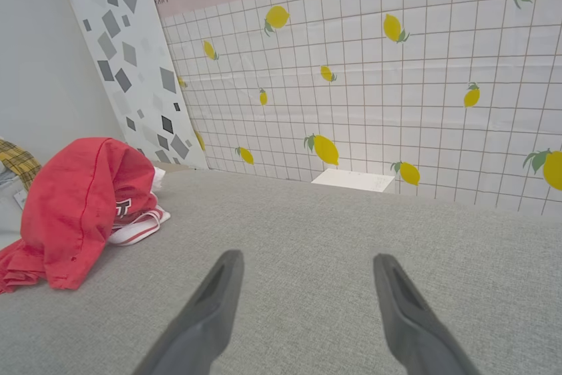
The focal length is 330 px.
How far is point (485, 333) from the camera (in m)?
0.212
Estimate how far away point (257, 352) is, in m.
0.227
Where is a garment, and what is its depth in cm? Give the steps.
Position in the image: (75, 206)
Edges: (25, 204), (84, 280)
Size in the image = sqrt((84 - 25)^2 + (280 - 204)^2) = 96 px
True size ≈ 9.9 cm
Depth = focal length * true size / size in the image = 330 * 9.9 / 96 = 34.0 cm
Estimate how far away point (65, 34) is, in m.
1.541
